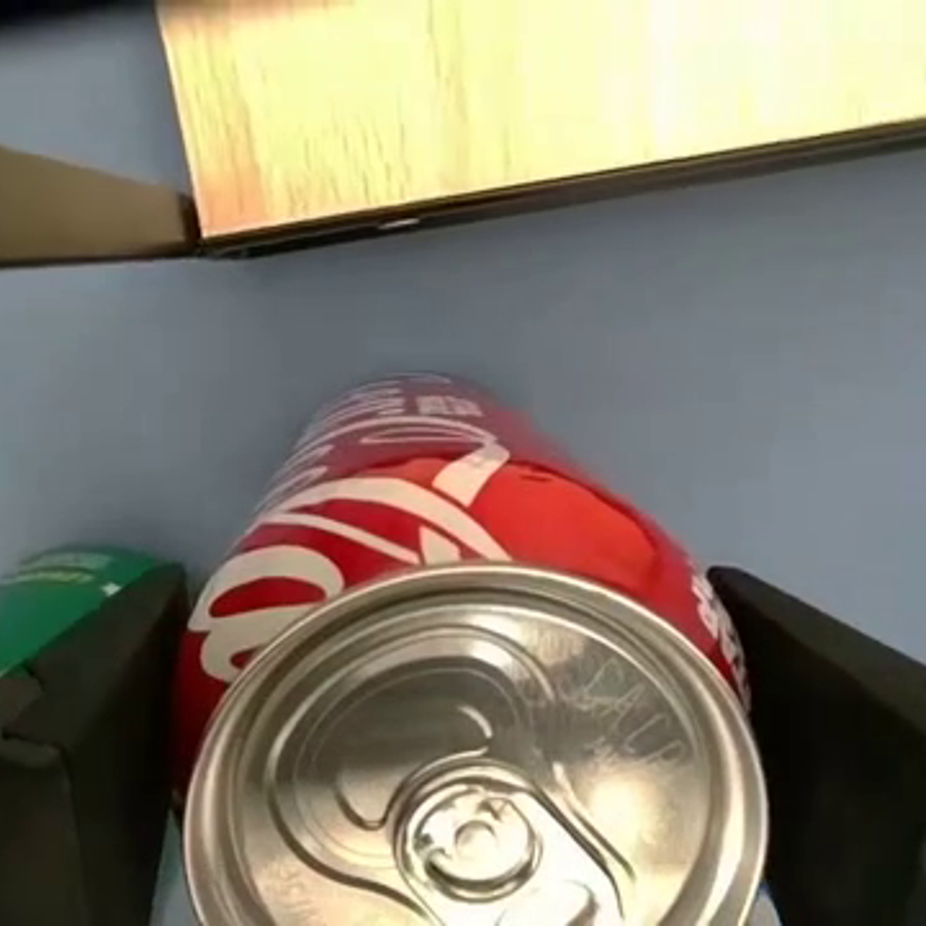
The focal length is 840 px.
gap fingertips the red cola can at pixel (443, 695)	36 millimeters
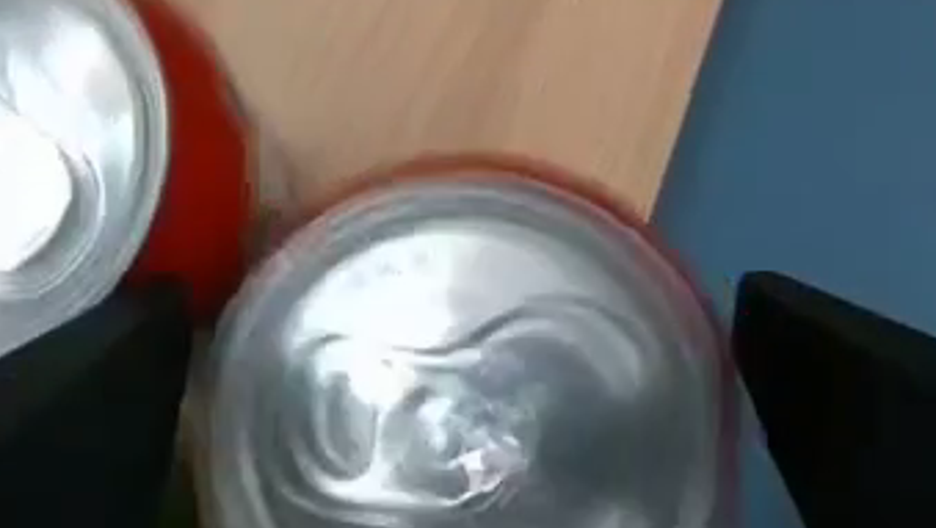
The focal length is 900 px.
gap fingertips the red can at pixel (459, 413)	16 millimeters
